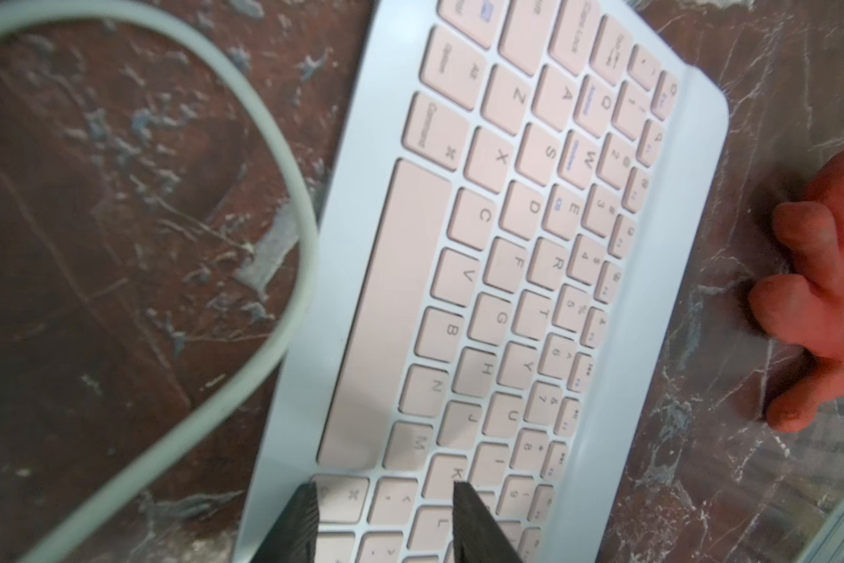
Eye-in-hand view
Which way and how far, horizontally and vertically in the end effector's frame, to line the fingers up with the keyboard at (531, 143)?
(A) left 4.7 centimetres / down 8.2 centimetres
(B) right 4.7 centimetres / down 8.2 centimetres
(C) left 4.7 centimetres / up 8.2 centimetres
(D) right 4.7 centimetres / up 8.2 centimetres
(D)

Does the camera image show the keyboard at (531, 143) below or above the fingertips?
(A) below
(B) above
(B)

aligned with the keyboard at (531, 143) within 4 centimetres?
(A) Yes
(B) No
(B)

